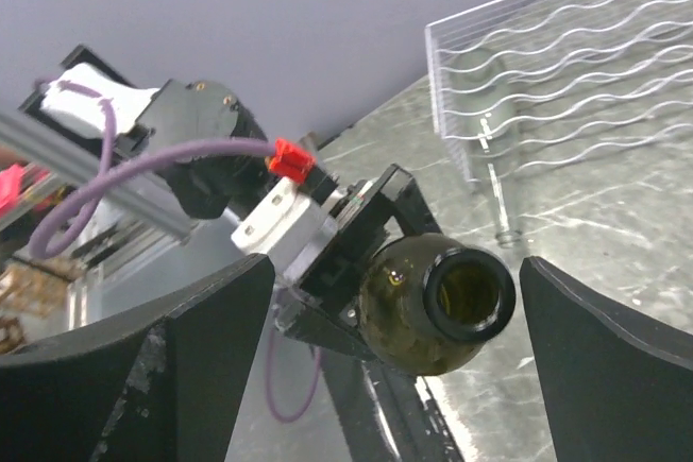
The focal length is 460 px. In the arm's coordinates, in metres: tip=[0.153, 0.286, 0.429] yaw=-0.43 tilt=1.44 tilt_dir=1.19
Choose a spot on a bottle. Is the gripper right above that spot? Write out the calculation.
Bottle: pixel (463, 302)
Going straight down, the gripper lands at: (443, 309)
Error right in the image ≈ 0.007 m
Error up in the image ≈ 0.004 m
Image right, in the arm's axes = (cos(yaw), sin(yaw)) = (cos(-0.43), sin(-0.43)) = (0.909, -0.417)
Image up, in the arm's axes = (-sin(yaw), cos(yaw)) = (0.417, 0.909)
Move = error right × image right + error up × image up = 0.007 × (0.909, -0.417) + 0.004 × (0.417, 0.909) = (0.008, 0.001) m
Target = tip + move = (0.153, 0.286) + (0.008, 0.001) = (0.161, 0.287) m
Length of the move = √(0.008² + 0.001²) = 0.008 m
Lined up (within 0.02 m)? 0.008 < 0.02, so yes
